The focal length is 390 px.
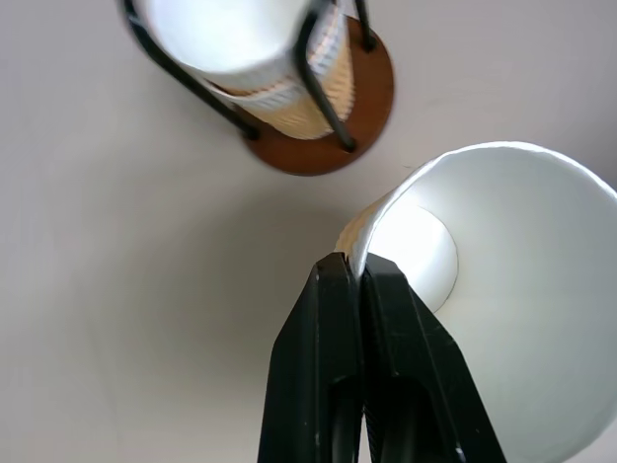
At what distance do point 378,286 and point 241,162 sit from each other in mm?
207

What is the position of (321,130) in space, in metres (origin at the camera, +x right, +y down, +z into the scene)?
(0.008, -0.060, 0.233)

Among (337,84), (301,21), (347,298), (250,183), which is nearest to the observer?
(347,298)

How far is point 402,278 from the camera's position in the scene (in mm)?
76

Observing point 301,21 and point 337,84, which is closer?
point 301,21

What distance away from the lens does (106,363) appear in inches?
10.98

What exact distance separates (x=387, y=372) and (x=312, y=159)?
20.0cm

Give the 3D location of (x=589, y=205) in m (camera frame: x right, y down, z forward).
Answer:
(0.062, -0.006, 0.085)

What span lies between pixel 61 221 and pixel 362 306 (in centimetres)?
30.0

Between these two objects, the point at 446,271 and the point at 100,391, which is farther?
the point at 100,391

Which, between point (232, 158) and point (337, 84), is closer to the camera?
point (337, 84)

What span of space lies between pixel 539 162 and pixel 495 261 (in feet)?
0.22

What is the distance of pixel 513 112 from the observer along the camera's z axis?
0.743 feet

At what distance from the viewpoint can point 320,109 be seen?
0.599 ft

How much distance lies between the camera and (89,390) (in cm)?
28.1

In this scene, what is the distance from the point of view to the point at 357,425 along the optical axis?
0.06 metres

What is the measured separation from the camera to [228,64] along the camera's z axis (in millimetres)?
148

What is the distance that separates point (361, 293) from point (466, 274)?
9.7 cm

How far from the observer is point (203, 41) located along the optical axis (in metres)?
0.15

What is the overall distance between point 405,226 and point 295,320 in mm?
102

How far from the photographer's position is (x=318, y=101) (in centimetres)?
17.4

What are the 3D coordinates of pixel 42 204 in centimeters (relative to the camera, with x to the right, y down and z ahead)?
(-20.9, -2.1, 30.3)

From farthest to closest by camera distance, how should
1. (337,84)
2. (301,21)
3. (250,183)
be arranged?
(250,183)
(337,84)
(301,21)
